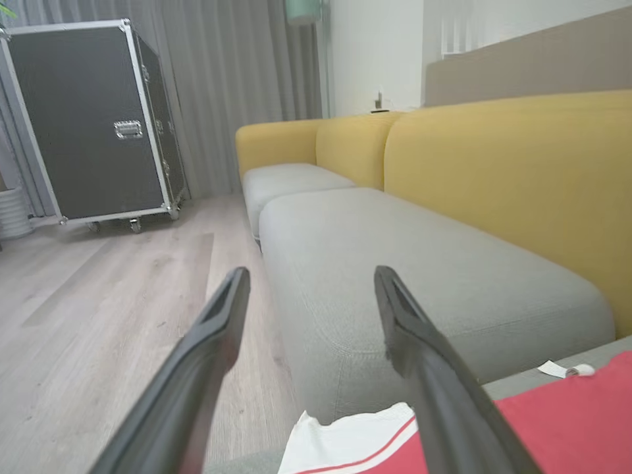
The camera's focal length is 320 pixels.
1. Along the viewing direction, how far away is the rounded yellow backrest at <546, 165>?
71.8 cm or so.
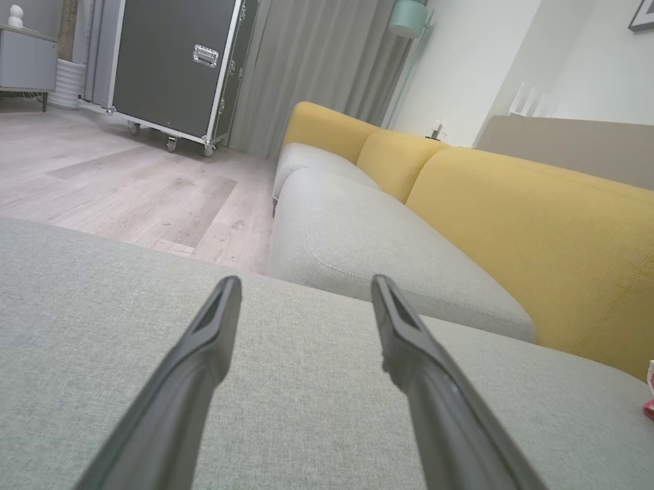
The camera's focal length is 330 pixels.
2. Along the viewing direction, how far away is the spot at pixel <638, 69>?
135.9 cm or so.
